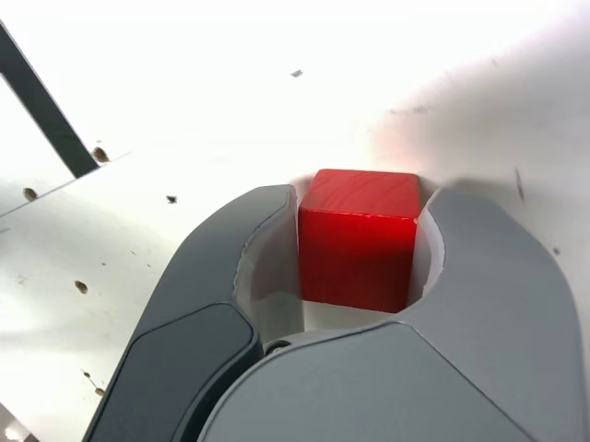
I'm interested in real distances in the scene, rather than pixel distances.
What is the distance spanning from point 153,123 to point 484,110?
138 mm

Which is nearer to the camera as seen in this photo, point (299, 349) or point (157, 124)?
point (299, 349)

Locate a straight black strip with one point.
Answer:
[41, 110]

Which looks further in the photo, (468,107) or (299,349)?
(468,107)

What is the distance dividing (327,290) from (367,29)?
94 millimetres

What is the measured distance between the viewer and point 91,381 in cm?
29.3

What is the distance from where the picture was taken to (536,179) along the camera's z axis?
133 millimetres

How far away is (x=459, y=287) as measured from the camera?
7.2 centimetres

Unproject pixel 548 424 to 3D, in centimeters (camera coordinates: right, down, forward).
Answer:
(3.5, 2.8, 4.9)

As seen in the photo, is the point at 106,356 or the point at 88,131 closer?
the point at 88,131

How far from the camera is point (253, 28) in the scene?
13.5 cm

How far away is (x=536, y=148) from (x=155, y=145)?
0.522ft

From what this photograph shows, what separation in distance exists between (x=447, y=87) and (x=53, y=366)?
0.350 meters

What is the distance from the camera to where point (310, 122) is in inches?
5.74

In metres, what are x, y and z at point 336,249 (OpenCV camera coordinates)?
(0.015, 0.009, 0.124)

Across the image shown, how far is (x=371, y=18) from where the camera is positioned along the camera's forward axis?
0.405ft

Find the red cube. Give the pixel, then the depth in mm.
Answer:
(359, 236), 120 mm

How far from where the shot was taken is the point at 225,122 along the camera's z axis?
155 millimetres

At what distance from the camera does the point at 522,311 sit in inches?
2.59
